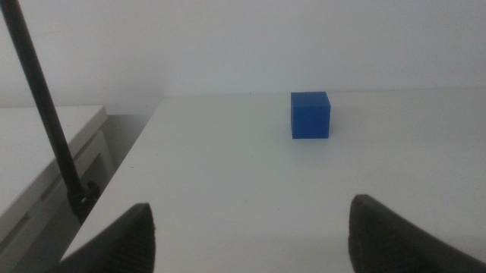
Q1. If pixels are streamed from the bottom row upward, does the blue cube at (309, 102) arrive after the thin black pole at (81, 198)?
A1. Yes

Q2. If I drag the blue cube at (309, 102) straight away from the thin black pole at (81, 198), which way does it move in the image, right or left?
A2. Right

Q3. If the frame were rotated by two half-turns, where would the thin black pole at (81, 198) sit relative to the blue cube at (309, 102), right or left?
A3. Left

